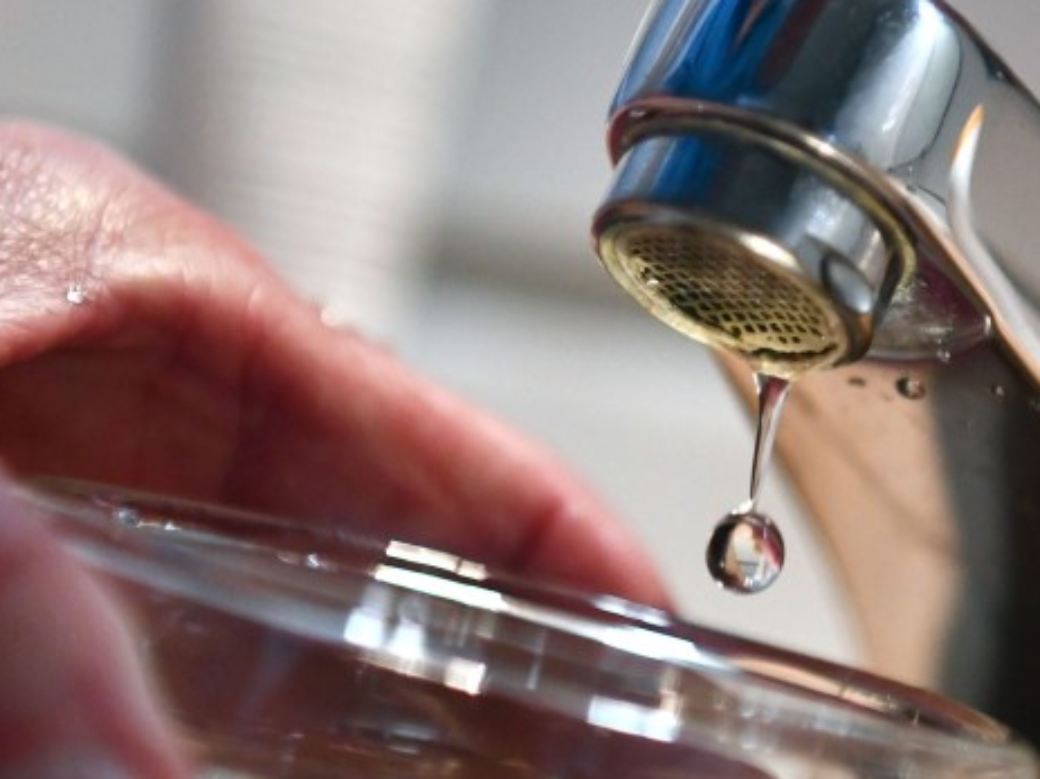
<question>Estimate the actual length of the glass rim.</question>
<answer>7.7 cm</answer>
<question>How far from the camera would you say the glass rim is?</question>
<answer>28.0 cm</answer>
